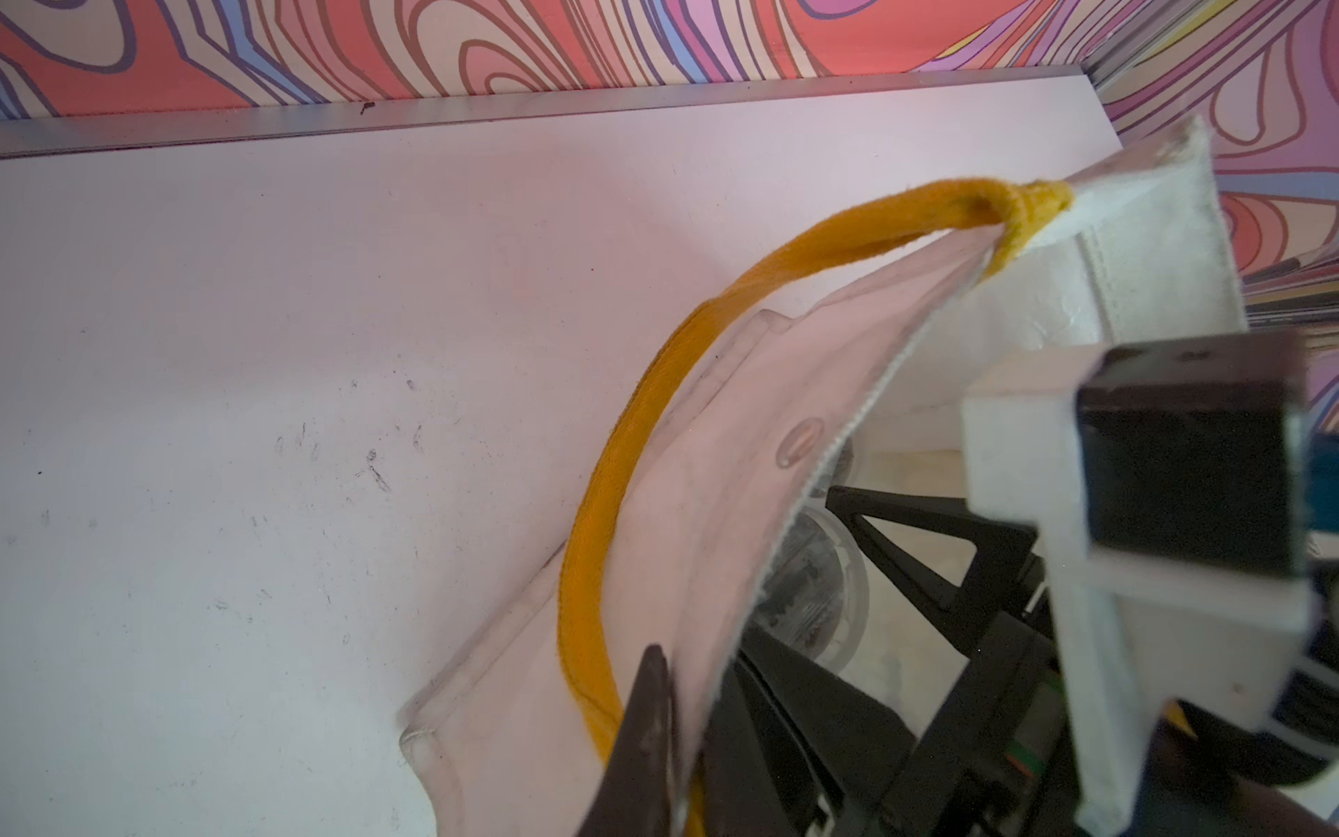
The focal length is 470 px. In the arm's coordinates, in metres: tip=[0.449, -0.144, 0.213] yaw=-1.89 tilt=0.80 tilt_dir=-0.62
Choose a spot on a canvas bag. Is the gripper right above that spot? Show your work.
Canvas bag: at (1113, 242)
Spot straight below the gripper: (575, 601)
Error right in the picture: about 0.155 m
Error up in the picture: about 0.118 m
Picture right, in the arm's axes = (cos(yaw), sin(yaw)) = (cos(-1.89), sin(-1.89)) = (-0.314, -0.949)
Picture up, in the arm's axes = (-sin(yaw), cos(yaw)) = (0.949, -0.314)
Move = error right * picture right + error up * picture up = 0.155 * (-0.314, -0.949) + 0.118 * (0.949, -0.314) = (0.063, -0.184) m
Goal = tip + move = (0.449, -0.144) + (0.063, -0.184) = (0.512, -0.328) m
Distance to move = sqrt(0.063^2 + (-0.184)^2) = 0.194 m
Lined up (within 0.02 m)? 0.194 >= 0.02, so no
